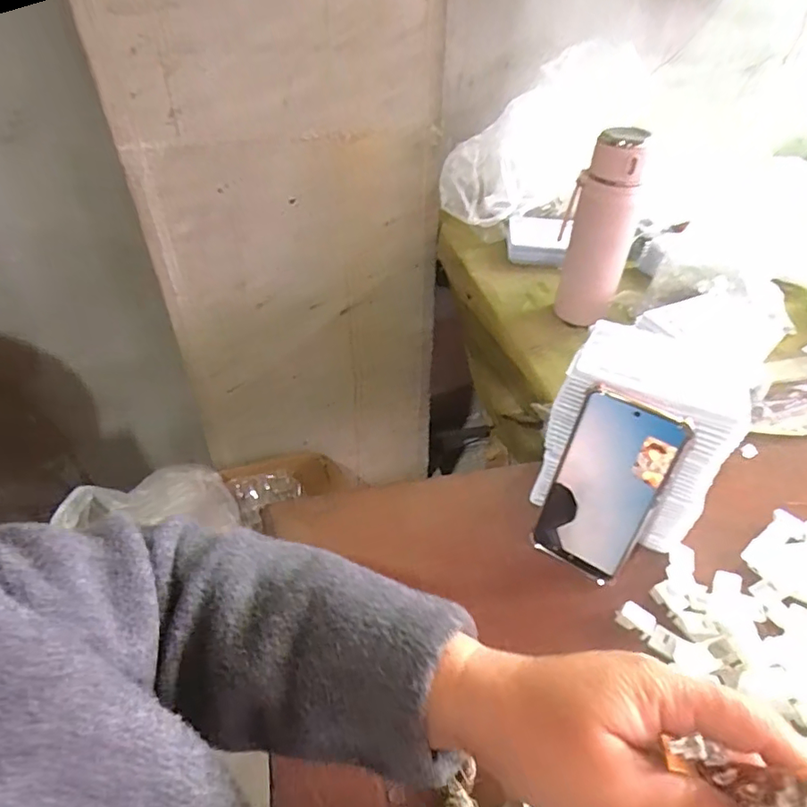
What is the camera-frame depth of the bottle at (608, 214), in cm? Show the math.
Opposite edges: (631, 127), (570, 325)
Real size across the view ≈ 23.8 cm
Apparent size = √((631 - 570)² + (325 - 127)²) = 207 px
Focal length ≈ 540 px
Distance from the camera = focal length × real size / apparent size = 540 × 23.8 / 207 = 62.1 cm
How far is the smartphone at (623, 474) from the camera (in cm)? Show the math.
Opposite edges: (644, 406), (564, 561)
Real size across the view ≈ 13.9 cm
Apparent size = √((644 - 564)² + (561 - 406)²) = 174 px
Distance from the camera = focal length × real size / apparent size = 540 × 13.9 / 174 = 43.1 cm
